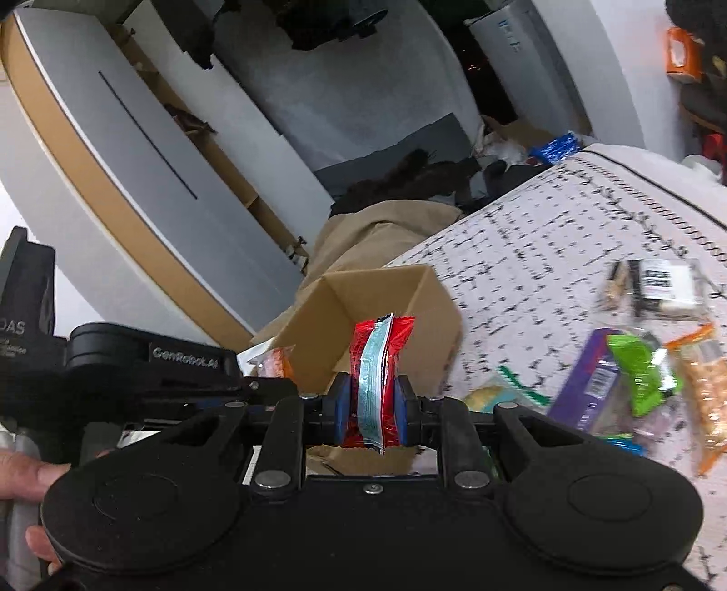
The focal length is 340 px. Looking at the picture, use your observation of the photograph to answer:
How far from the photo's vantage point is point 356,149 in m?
1.807

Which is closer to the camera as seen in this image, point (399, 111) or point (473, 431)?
point (473, 431)

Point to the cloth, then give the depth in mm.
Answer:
[545,237], 374 mm

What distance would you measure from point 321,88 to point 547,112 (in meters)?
1.175

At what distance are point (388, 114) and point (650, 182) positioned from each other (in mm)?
1683

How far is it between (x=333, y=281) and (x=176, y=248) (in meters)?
0.791

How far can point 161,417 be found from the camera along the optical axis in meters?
0.136

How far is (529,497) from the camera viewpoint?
0.155 ft

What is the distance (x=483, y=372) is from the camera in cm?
30.7

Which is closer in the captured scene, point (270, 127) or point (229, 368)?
point (229, 368)

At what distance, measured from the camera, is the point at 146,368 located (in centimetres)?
11.4

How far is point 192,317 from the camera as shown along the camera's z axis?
1.033 metres

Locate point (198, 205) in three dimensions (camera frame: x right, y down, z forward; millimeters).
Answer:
(-678, -363, 1162)

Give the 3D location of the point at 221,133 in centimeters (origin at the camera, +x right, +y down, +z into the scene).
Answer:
(-83.6, -90.8, 157.2)

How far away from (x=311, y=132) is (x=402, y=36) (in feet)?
2.516

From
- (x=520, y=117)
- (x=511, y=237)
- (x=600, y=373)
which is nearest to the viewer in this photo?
(x=600, y=373)

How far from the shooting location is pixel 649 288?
20.6 cm

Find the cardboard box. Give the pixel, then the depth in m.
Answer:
(436, 318), 0.304 m

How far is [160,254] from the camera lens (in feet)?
2.998

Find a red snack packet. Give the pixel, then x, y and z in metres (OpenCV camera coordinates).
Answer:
[386,346], at (0.006, 0.019, 0.134)
